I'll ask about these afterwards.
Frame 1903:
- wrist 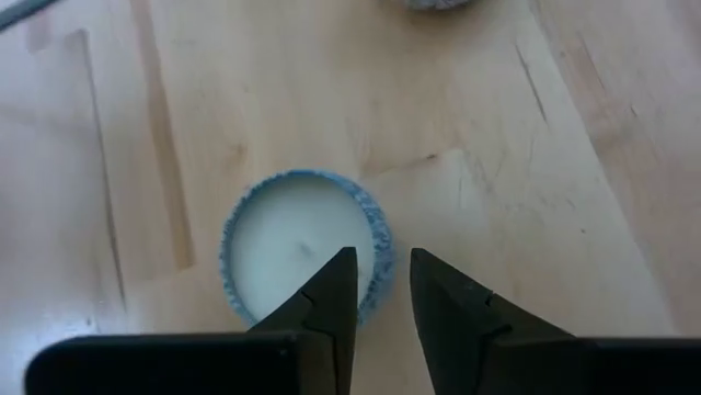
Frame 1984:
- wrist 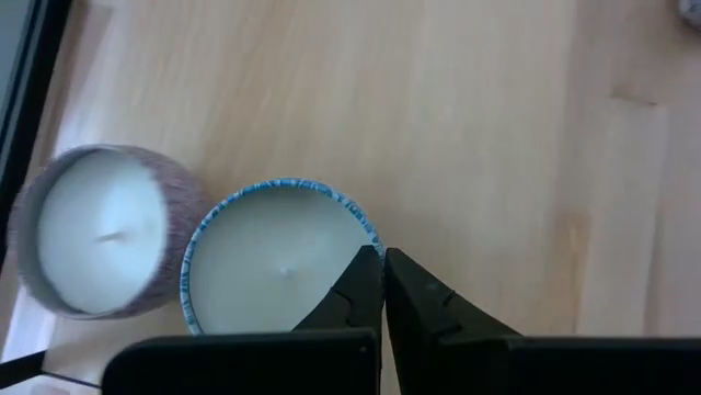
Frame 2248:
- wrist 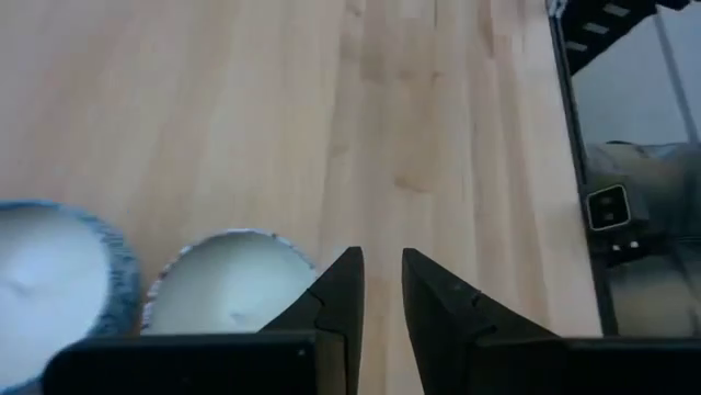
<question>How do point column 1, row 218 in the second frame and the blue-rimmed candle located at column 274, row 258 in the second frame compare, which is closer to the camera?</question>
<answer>The blue-rimmed candle located at column 274, row 258 in the second frame</answer>
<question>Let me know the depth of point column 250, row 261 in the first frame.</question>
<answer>Around 4.8 inches</answer>
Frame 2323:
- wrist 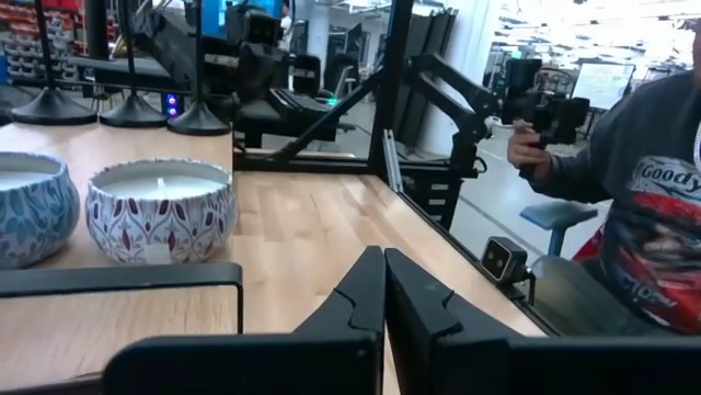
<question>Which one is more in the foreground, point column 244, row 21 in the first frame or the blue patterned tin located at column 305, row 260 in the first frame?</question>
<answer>The blue patterned tin located at column 305, row 260 in the first frame</answer>
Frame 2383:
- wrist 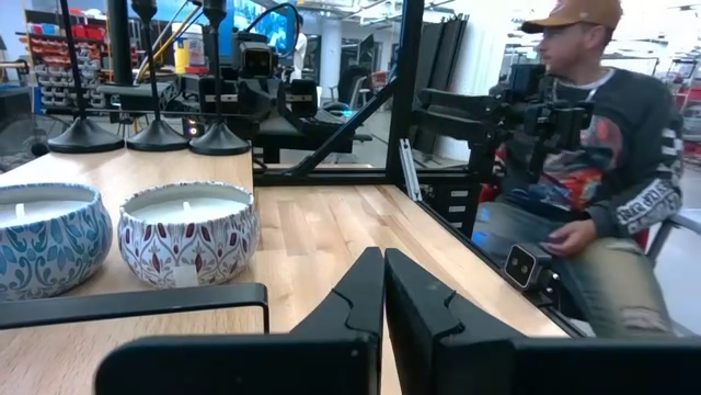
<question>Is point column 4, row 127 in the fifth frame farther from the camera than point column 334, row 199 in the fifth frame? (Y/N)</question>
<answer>Y</answer>
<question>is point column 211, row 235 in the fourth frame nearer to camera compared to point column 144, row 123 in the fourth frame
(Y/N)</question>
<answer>Y</answer>
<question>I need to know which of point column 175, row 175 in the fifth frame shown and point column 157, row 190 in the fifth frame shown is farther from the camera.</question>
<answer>Point column 175, row 175 in the fifth frame shown</answer>
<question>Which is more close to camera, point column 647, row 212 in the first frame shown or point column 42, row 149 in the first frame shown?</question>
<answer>Point column 647, row 212 in the first frame shown</answer>
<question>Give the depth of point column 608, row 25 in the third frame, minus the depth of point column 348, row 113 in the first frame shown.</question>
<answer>18.4 inches</answer>
